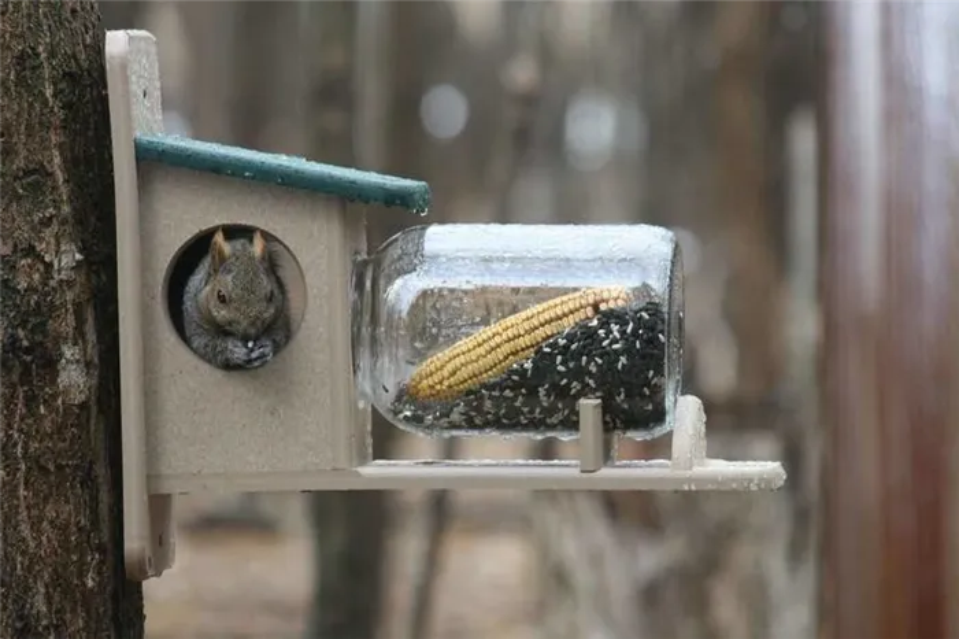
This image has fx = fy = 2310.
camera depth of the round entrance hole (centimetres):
174
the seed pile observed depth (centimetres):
171
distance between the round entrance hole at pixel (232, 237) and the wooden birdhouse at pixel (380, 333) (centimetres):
13
